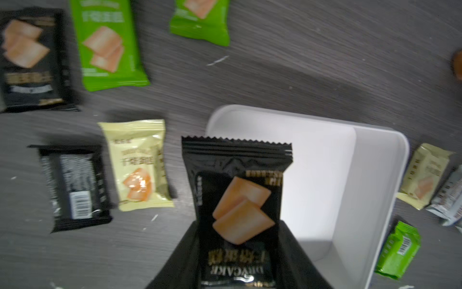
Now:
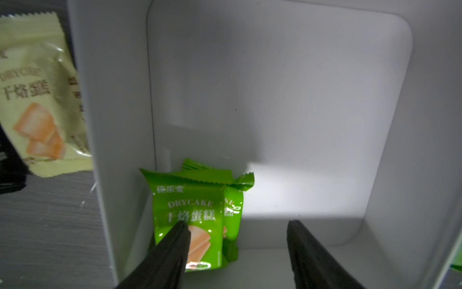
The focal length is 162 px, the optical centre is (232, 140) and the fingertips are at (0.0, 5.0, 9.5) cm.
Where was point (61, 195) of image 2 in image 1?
[130, 223]
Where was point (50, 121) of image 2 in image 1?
[147, 179]
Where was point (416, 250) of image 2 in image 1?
[358, 262]
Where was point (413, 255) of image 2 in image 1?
[357, 266]
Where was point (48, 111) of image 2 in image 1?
[147, 173]
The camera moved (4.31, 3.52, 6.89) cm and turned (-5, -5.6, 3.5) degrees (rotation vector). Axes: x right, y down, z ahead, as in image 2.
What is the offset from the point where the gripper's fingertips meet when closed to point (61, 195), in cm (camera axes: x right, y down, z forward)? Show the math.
Match in image 1: (130, 223)
Lens distortion: small
Corrected for the turn = (130, 223) rotated by (5, 5.6, -3.5) degrees = (159, 207)
Disparity in x = 159 − 61 = 98 px
Pixels from centre = 159 − 232 = -73 px
Depth = (focal length × move right − pixels from centre × move ahead) ÷ disparity = (162 × 4.31 − (-73) × 6.89) ÷ 98 = (698.22 − (-502.97)) ÷ 98 = 1201.19 ÷ 98 = 12.3 cm
Right of the camera ≈ -13.1 cm
Down from the camera ≈ 3.9 cm
From the fingertips = (right, down, depth) − fingertips = (-13.1, 3.9, 12.3) − (0.0, 5.0, 9.5) = (-13.1, -1.1, 2.8) cm
Between the fingers? no
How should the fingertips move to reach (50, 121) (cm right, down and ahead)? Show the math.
Match in image 1: (147, 179)
Lens distortion: small
Corrected for the turn = (147, 179) rotated by (5, 5.6, -3.5) degrees = (169, 167)
Disparity in x = 169 − 50 = 119 px
Pixels from centre = 169 − 232 = -63 px
Depth = (focal length × move right − pixels from centre × move ahead) ÷ disparity = (162 × 4.31 − (-63) × 6.89) ÷ 119 = (698.22 − (-434.07)) ÷ 119 = 1132.29 ÷ 119 = 9.5 cm
Right of the camera = (x − centre x) × depth ÷ focal length = (50 − 232) × 9.5 ÷ 162 = -10.7 cm
Down from the camera = (y − centre y) × depth ÷ focal length = (121 − 140) × 9.5 ÷ 162 = -1.1 cm
From the fingertips = (right, down, depth) − fingertips = (-10.7, -1.1, 9.5) − (0.0, 5.0, 9.5) = (-10.7, -6.1, 0.0) cm
Between the fingers? no
